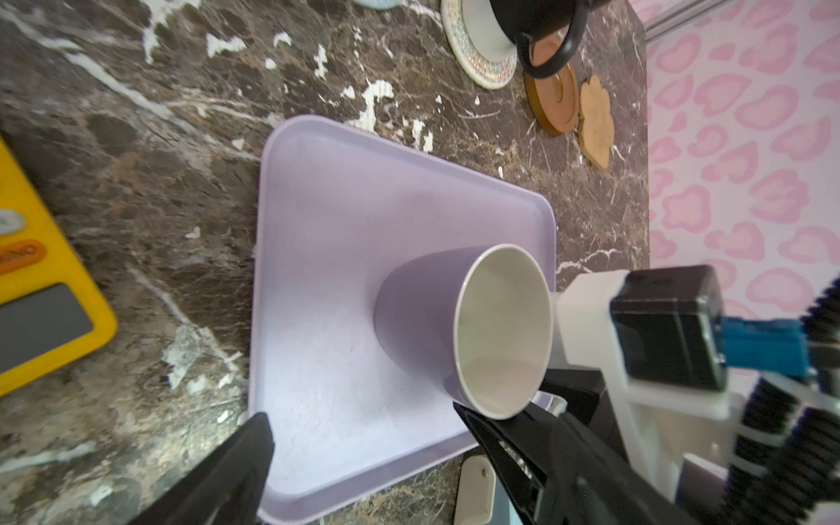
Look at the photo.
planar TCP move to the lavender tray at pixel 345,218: 0.040 metres to the left; 0.023 metres up.
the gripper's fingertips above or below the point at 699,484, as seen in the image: Above.
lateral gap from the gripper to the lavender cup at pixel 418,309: 0.007 metres to the right.
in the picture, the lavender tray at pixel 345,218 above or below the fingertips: Above.
